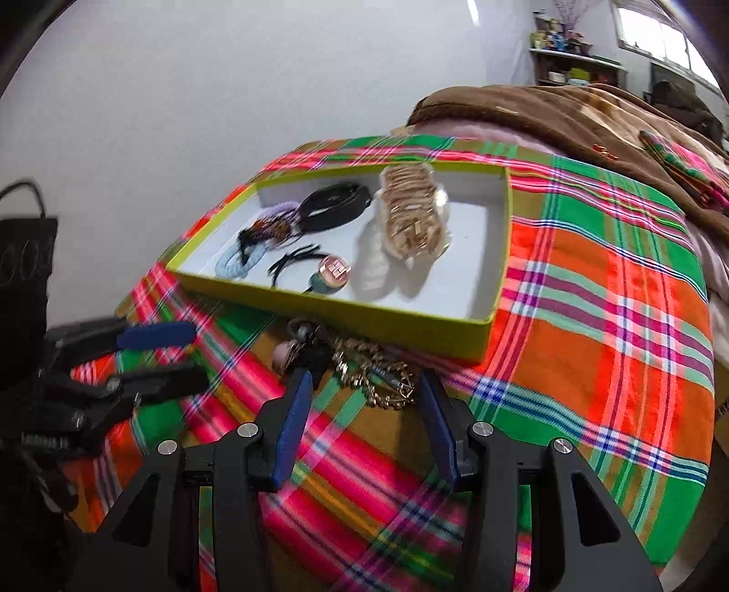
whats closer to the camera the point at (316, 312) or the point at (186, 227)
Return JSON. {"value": "point at (316, 312)"}
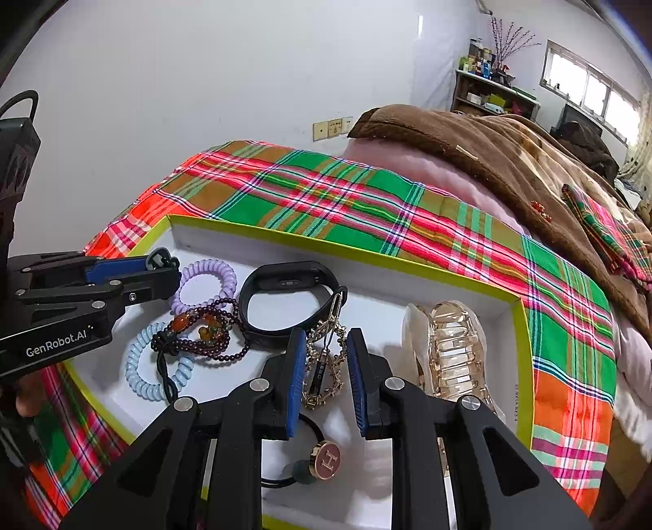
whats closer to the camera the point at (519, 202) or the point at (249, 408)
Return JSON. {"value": "point at (249, 408)"}
